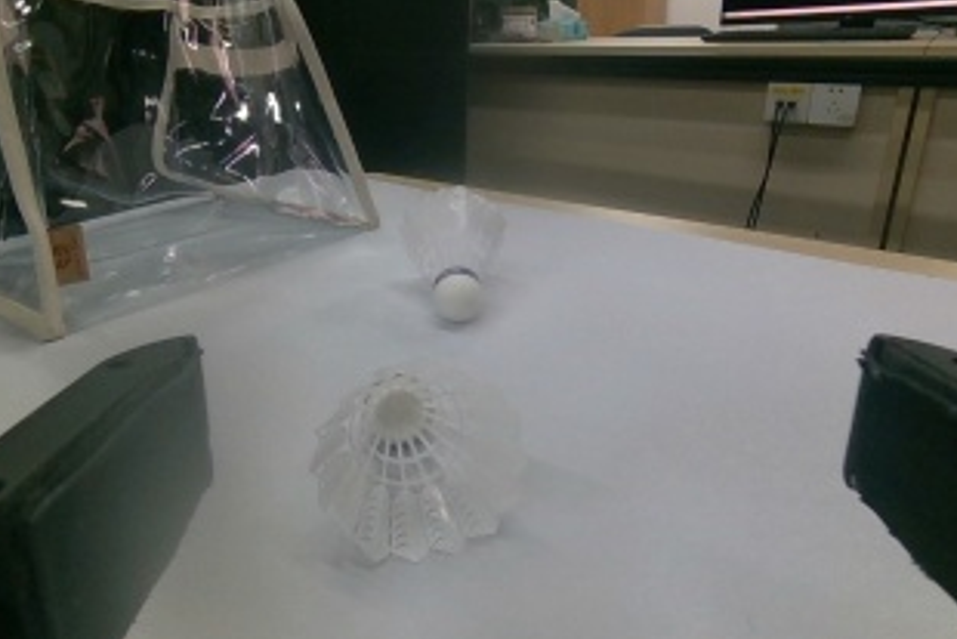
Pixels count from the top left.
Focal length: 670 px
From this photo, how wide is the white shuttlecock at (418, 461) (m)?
0.063 m

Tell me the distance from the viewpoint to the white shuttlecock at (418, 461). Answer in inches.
8.1 in

